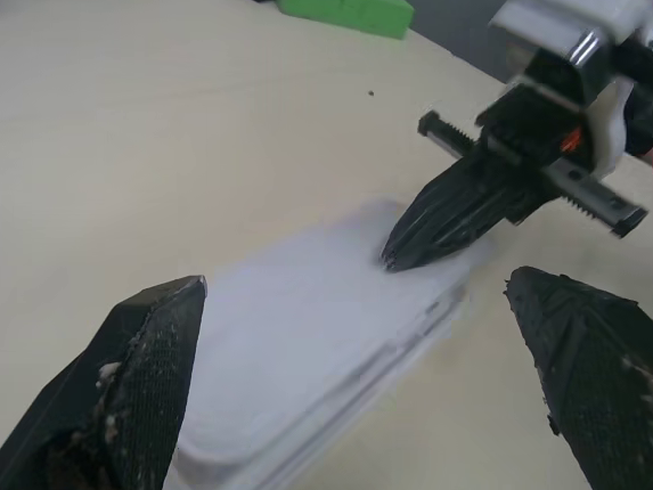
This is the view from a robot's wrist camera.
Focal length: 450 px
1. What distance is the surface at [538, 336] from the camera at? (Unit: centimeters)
8.8cm
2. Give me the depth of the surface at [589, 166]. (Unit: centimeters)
23.9cm
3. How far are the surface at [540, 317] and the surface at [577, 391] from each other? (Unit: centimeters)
1.5cm
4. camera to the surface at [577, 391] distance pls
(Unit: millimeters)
76mm
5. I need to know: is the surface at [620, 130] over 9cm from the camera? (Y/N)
Y
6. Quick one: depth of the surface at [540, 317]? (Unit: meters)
0.086m
